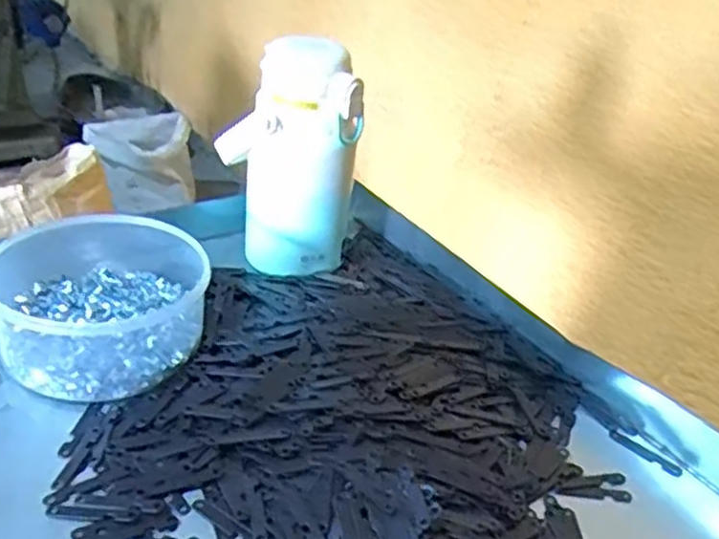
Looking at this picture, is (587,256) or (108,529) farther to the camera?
(587,256)

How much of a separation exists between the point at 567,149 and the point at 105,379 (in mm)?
1177

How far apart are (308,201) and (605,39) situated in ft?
3.047

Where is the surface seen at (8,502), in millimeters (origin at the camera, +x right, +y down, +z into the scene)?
(-202, 134, 432)

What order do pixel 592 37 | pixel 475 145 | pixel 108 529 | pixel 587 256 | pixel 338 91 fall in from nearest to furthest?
pixel 108 529 → pixel 338 91 → pixel 592 37 → pixel 587 256 → pixel 475 145

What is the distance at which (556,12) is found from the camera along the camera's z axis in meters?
1.502

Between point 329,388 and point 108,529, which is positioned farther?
point 329,388

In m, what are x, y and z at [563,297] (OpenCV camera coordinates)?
(0.427, 0.059, 1.552)

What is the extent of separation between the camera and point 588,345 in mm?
1535

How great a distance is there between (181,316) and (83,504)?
0.159 meters

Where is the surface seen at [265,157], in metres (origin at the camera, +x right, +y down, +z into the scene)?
(-0.077, -0.092, 0.609)

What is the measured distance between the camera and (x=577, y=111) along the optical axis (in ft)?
4.685

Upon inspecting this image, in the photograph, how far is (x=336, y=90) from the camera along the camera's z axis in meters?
0.576

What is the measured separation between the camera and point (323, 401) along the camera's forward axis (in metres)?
0.498

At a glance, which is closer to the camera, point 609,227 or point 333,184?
point 333,184

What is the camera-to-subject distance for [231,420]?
1.591 ft

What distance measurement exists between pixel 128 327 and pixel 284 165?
0.180 meters

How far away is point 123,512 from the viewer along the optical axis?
1.401 ft

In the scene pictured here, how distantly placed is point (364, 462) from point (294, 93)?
0.290m

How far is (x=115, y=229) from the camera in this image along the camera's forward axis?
2.047ft

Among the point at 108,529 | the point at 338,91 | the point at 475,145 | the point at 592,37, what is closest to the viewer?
the point at 108,529

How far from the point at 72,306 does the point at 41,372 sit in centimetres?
6.6

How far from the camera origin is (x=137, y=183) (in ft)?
7.551
